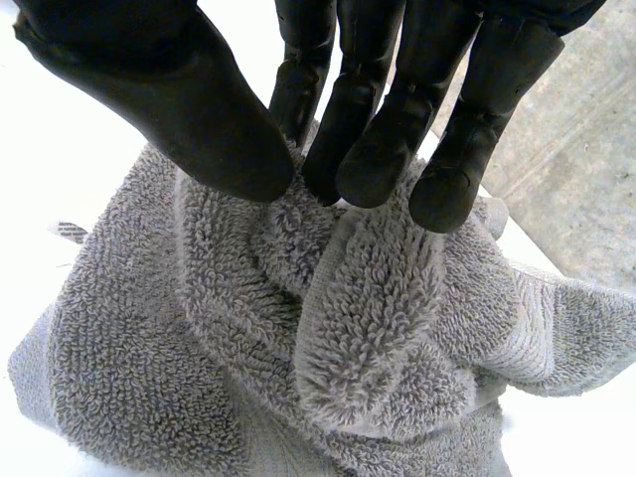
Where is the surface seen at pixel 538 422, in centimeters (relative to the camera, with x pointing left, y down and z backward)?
(-20.5, 17.2, -35.5)

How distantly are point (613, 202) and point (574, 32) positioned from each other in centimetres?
26.7

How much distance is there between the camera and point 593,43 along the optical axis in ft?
1.884

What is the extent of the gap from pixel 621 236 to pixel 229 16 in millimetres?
637

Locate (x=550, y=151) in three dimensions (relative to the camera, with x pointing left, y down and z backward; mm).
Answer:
(-373, -132, -615)

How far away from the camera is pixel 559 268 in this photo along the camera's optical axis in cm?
60.1

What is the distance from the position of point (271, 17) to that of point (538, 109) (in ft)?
1.557

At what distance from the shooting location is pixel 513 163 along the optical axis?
0.657m

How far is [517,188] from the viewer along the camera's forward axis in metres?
0.650

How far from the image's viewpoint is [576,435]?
36.3cm

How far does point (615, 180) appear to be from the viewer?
1.810ft

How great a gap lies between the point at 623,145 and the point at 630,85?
0.271 ft

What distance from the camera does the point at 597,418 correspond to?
0.392 metres

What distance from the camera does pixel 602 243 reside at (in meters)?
0.561

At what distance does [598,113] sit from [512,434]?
19.20 inches

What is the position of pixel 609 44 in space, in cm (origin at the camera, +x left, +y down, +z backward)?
(-42.6, -27.6, -56.0)

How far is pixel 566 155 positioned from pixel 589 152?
0.030 m

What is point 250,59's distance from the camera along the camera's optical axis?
1.587 ft
